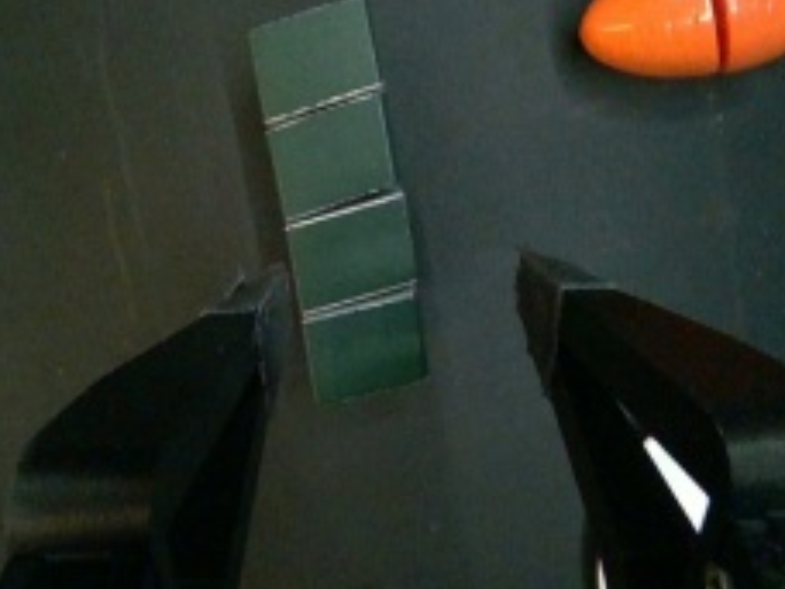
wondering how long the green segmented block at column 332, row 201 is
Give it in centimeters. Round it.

It comes to about 3 centimeters.

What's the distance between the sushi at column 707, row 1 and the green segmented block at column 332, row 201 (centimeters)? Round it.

The distance is about 13 centimeters.

